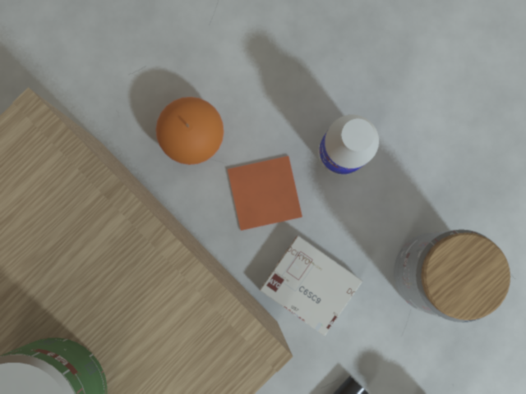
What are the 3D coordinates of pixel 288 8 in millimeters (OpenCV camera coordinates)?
(27, -203, 940)

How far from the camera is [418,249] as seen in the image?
2.698ft

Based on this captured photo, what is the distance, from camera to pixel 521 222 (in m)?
0.93

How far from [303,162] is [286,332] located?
7.12 inches

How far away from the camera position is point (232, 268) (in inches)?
36.28

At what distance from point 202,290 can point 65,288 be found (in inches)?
3.77

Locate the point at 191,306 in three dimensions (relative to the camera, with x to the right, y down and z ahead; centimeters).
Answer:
(-5.0, 7.7, 61.1)

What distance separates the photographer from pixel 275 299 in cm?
89.4

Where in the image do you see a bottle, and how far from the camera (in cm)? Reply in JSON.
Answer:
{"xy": [348, 144], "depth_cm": 79.7}

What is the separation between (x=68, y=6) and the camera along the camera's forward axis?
0.94 meters

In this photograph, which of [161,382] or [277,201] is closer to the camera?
[161,382]

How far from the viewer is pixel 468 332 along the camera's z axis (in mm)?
922

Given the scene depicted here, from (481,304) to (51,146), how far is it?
0.40m

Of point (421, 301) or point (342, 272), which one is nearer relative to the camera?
point (421, 301)

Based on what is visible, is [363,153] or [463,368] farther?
[463,368]

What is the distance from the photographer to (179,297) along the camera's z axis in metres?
0.61

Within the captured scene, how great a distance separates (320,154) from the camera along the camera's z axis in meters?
0.91

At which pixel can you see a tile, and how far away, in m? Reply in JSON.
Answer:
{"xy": [265, 193], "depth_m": 0.923}

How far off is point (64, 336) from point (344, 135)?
32.4 centimetres
